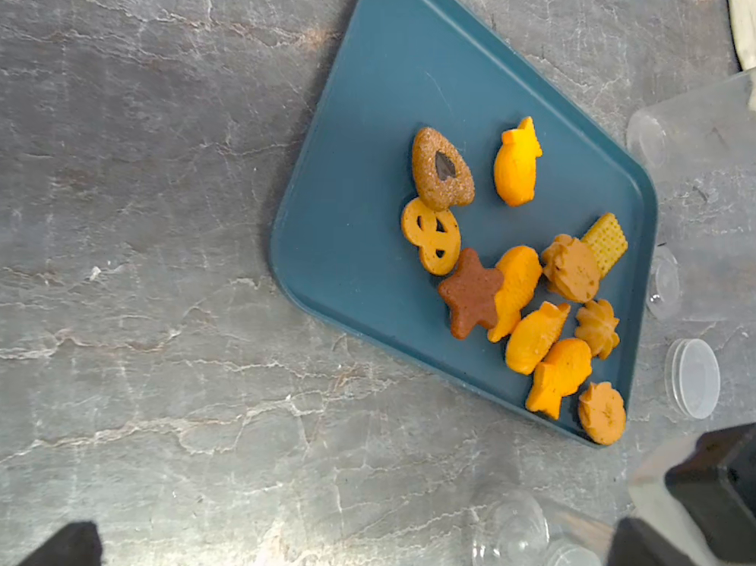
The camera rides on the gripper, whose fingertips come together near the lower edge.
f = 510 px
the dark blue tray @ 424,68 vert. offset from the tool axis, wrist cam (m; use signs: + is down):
-0.044
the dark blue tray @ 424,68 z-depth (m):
0.329
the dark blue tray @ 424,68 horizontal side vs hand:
right
